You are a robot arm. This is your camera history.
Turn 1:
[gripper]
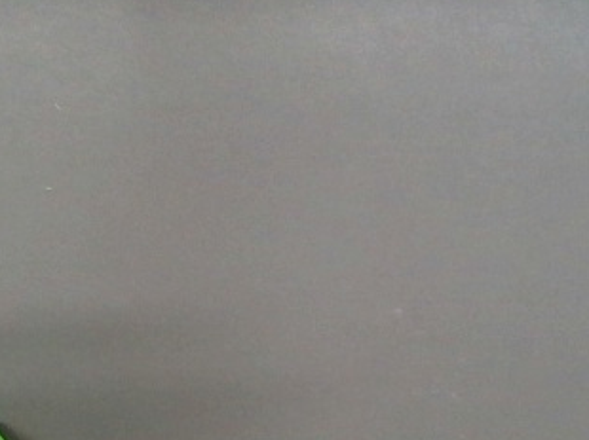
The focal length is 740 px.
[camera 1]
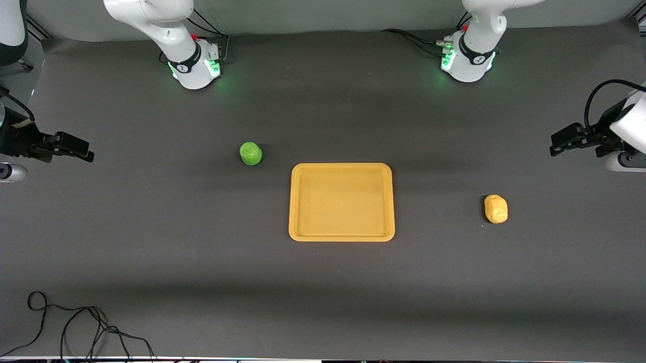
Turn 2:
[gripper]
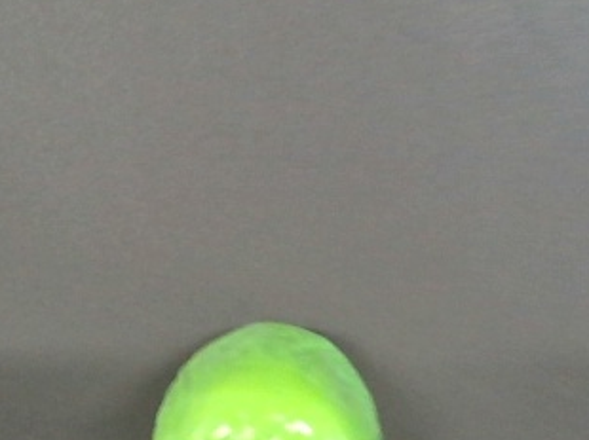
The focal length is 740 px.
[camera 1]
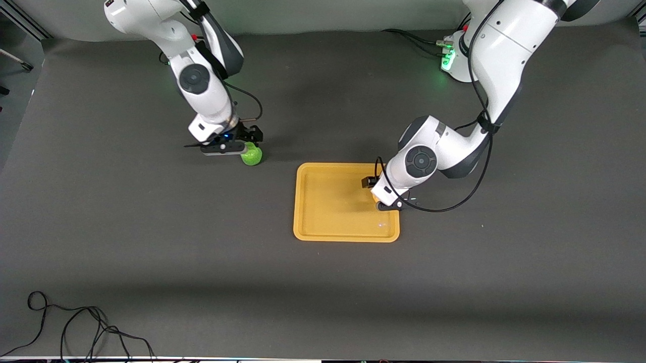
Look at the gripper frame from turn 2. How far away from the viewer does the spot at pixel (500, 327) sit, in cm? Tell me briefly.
Looks like 26.5 centimetres.
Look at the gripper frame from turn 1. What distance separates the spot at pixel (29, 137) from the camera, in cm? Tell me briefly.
Somewhere near 56.5 centimetres.
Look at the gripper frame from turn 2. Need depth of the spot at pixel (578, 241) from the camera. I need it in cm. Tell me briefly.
About 26.3 centimetres from the camera.
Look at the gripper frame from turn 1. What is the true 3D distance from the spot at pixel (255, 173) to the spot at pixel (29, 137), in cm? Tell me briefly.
Roughly 17.7 centimetres in a straight line.
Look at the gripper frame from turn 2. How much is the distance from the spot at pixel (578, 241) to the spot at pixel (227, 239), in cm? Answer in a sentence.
It comes to 12.4 centimetres.
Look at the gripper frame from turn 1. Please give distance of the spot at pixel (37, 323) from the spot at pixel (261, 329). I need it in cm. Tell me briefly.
roughly 18.3 centimetres
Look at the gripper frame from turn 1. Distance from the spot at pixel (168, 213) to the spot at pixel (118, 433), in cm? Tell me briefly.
19.3 centimetres
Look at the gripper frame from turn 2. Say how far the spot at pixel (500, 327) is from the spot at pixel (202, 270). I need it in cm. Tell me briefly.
Best guess: 10.9 centimetres.
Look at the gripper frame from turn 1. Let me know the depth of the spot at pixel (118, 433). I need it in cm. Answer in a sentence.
I'd say 60.2 centimetres.
